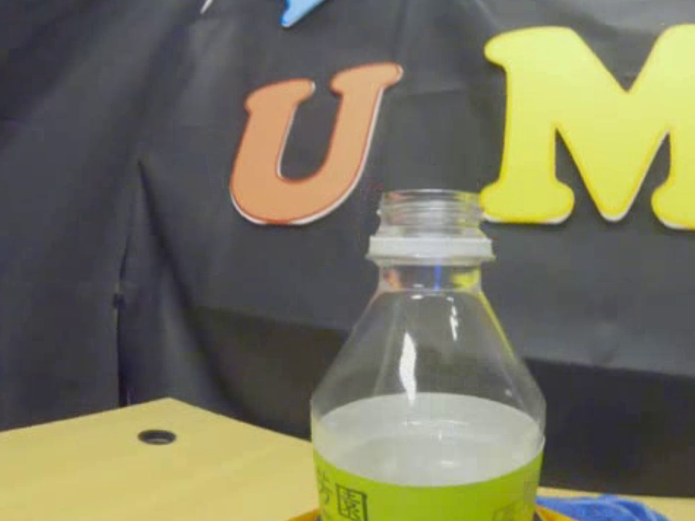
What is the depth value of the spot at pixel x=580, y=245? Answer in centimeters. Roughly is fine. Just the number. 45
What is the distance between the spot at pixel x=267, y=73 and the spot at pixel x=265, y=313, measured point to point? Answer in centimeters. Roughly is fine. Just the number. 52
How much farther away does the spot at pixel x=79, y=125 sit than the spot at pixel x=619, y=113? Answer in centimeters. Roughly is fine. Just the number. 35
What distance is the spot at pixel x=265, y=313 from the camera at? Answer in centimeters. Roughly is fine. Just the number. 68
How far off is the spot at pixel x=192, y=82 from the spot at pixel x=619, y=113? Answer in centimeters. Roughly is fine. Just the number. 91
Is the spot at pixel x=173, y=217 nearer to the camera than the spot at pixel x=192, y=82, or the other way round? spot at pixel x=173, y=217
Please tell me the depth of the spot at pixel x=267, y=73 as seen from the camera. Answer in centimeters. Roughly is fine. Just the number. 83
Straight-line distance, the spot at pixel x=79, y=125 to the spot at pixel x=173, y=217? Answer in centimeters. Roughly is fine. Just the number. 31
